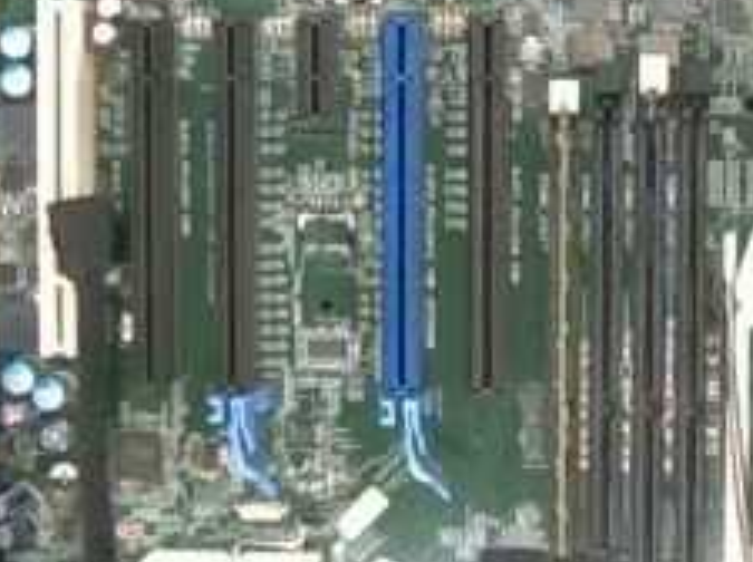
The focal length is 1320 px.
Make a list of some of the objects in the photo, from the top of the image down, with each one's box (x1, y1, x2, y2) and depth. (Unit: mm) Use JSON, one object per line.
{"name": "blue PCIe slot", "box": [378, 13, 448, 502], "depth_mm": 310}
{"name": "black PCIe slot", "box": [469, 17, 512, 391], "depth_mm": 316}
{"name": "black RAM slot", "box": [295, 17, 341, 124], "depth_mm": 315}
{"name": "black PCIe slot", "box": [214, 20, 258, 388], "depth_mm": 320}
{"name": "black PCIe slot", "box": [127, 20, 177, 385], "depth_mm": 316}
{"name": "black PCIe slot", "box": [582, 94, 629, 552], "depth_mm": 317}
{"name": "blue plastic latch", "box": [207, 388, 278, 498], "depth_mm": 310}

